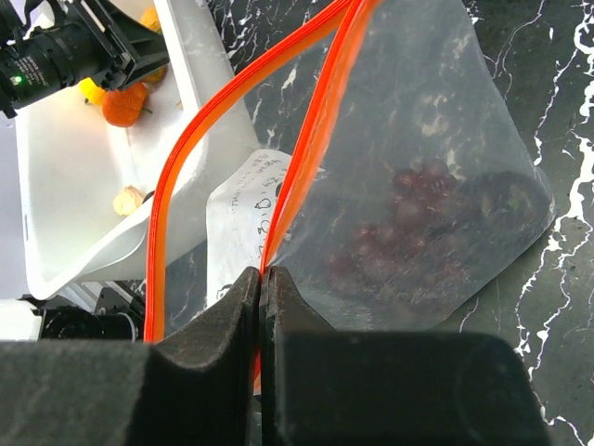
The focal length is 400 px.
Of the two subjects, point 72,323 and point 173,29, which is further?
point 72,323

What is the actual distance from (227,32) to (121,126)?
22.2cm

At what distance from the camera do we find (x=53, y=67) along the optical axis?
0.406m

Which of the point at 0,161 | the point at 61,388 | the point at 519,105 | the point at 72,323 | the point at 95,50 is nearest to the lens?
the point at 61,388

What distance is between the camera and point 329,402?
1.20 inches

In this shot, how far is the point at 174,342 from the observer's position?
0.079 metres

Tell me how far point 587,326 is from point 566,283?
0.105 ft

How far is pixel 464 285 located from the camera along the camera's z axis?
1.035 feet

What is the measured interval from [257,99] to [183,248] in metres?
0.209

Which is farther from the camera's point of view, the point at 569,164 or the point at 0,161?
the point at 0,161

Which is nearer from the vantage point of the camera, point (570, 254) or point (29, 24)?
point (570, 254)

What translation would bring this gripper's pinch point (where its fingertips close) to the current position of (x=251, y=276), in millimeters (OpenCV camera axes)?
(-2, -1, -17)

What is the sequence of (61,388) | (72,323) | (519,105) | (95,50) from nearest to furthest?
(61,388) → (519,105) → (95,50) → (72,323)

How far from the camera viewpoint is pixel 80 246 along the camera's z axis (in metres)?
0.524

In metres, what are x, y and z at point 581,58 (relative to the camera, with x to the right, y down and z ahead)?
(0.225, -0.130, 0.324)

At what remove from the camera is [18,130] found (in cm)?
55.5

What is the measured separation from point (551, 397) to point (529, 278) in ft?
0.286

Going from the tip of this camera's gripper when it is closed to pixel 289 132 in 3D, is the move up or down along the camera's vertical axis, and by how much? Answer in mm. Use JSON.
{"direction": "up", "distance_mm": 125}

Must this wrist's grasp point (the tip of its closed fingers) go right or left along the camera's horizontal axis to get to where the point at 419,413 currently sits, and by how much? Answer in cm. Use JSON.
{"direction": "right", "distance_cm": 2.2}

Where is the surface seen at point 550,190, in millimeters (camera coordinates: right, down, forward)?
(198, -25, 317)

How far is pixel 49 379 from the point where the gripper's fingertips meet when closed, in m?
0.118

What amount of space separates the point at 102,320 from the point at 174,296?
98mm

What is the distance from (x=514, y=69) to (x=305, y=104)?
0.211m

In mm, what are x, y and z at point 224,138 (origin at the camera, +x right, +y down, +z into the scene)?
(-72, -83, 395)

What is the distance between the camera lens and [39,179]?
52.8 cm

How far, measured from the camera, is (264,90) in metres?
0.506

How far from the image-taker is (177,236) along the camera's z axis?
450 millimetres
